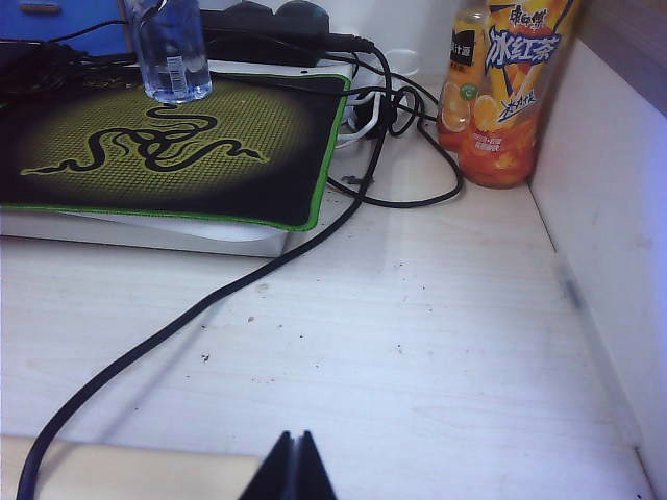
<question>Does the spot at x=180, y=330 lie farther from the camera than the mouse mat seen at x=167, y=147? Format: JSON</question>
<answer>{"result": false}</answer>
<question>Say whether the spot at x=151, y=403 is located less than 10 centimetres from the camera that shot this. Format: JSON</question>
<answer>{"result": false}</answer>
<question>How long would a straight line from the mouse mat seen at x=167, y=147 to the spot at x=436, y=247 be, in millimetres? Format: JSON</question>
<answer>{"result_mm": 212}</answer>
